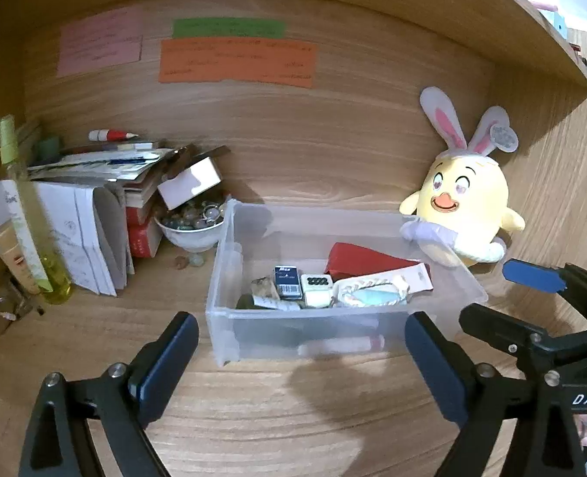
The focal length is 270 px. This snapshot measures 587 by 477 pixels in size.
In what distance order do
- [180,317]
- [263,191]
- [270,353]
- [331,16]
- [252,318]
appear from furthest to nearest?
[263,191]
[331,16]
[270,353]
[252,318]
[180,317]

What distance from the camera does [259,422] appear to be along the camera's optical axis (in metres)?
0.172

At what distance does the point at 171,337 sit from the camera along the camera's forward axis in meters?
0.087

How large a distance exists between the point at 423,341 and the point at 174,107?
14.40 inches

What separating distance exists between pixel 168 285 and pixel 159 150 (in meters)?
0.153

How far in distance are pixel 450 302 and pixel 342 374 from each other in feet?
0.385

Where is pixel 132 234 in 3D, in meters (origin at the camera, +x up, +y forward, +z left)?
(0.005, 0.272, 0.190)

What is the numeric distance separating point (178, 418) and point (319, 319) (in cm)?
14.1

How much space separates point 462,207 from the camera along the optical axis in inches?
11.99

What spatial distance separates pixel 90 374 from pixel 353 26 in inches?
19.74

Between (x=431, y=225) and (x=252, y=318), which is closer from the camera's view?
(x=252, y=318)

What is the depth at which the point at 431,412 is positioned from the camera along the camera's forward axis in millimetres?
180

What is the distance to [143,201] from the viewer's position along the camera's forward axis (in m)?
0.258

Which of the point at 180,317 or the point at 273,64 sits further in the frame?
the point at 273,64

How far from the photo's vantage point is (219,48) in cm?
26.6

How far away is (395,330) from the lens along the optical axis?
213mm

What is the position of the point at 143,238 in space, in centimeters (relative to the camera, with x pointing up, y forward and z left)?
(0.0, 27.8, 17.6)

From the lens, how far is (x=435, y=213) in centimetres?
33.7

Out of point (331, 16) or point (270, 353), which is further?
point (331, 16)

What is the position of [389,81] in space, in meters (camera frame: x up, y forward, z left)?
(0.229, 0.320, -0.138)

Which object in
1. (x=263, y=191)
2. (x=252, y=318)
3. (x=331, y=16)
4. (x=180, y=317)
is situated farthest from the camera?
(x=263, y=191)

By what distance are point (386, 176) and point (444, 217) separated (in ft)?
0.407

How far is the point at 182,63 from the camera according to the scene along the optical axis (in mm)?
268
